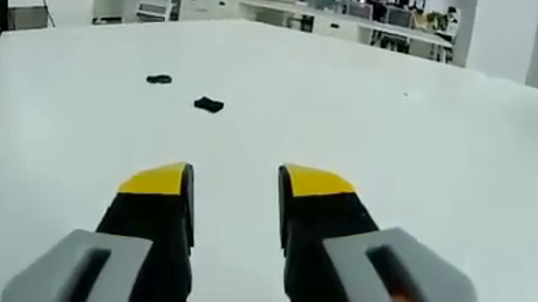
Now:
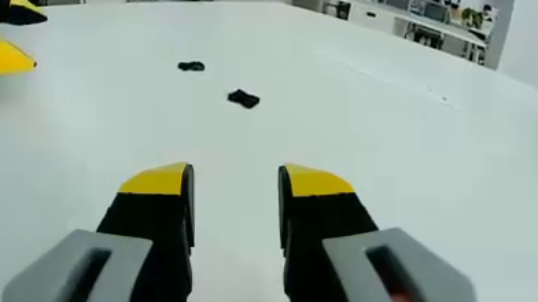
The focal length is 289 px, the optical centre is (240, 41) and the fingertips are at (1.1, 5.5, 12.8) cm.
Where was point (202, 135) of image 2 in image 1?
[173, 139]
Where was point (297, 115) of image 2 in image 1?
[263, 117]
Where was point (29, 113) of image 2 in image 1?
[4, 127]
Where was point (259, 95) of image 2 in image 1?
[222, 101]
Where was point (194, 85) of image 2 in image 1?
[161, 96]
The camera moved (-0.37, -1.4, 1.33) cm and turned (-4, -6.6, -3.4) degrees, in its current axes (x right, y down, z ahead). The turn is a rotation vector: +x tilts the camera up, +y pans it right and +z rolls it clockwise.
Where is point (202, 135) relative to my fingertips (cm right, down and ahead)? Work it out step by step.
Match in image 1: (173, 139)
Lens distortion: too large to triangulate
Depth: about 23.8 cm
Right of the camera: about -3.3 cm
Down from the camera: about 8.1 cm
From the fingertips = (right, down, depth) - fingertips = (-3.3, 8.1, 23.8) - (1.1, 5.5, 12.8) = (-4.4, 2.6, 11.0) cm
Would closing now pinch that exact spot? no
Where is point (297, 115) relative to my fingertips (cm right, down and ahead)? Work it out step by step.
Match in image 1: (263, 117)
Lens distortion: too large to triangulate
Depth: about 29.4 cm
Right of the camera: about 6.0 cm
Down from the camera: about 7.9 cm
From the fingertips = (right, down, depth) - fingertips = (6.0, 7.9, 29.4) - (1.1, 5.5, 12.8) = (4.9, 2.4, 16.6) cm
Would closing now pinch that exact spot? no
